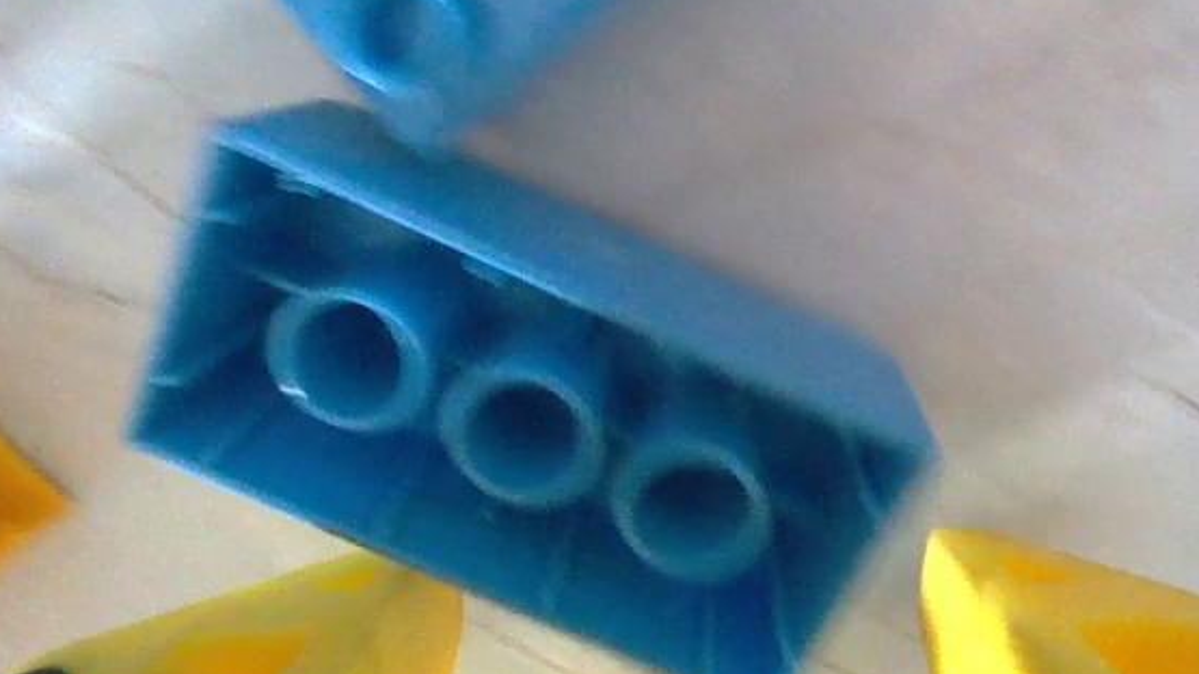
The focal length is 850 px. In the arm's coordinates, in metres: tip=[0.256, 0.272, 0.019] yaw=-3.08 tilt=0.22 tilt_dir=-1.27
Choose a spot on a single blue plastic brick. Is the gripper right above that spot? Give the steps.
Single blue plastic brick: at (534, 405)
Going straight down, the gripper lands at: (688, 575)
Error right in the image ≈ -0.014 m
Error up in the image ≈ 0.023 m
Image right, in the arm's axes = (cos(yaw), sin(yaw)) = (cos(-3.08), sin(-3.08)) = (-0.998, -0.062)
Image up, in the arm's axes = (-sin(yaw), cos(yaw)) = (0.062, -0.998)
Move = error right · image right + error up · image up = -0.014 · (-0.998, -0.062) + 0.023 · (0.062, -0.998) = (0.015, -0.022) m
New position = tip + move = (0.256, 0.272) + (0.015, -0.022) = (0.271, 0.250) m
Distance to move = √(0.015² + (-0.022)²) = 0.027 m
Lined up (within 0.02 m)? 0.027 ≥ 0.02, so no
